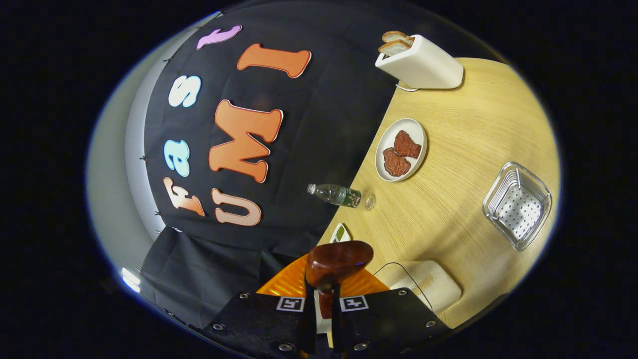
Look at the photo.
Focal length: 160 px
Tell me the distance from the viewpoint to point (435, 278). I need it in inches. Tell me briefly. Looks like 6.9in.
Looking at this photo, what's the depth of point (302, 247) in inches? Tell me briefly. About 45.3in.
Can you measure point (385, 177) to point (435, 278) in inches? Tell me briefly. Just about 13.7in.
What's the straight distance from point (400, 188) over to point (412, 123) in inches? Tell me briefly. Roughly 8.3in in a straight line.
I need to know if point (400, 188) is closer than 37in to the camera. Yes
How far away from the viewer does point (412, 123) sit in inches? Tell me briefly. Close to 14.2in.
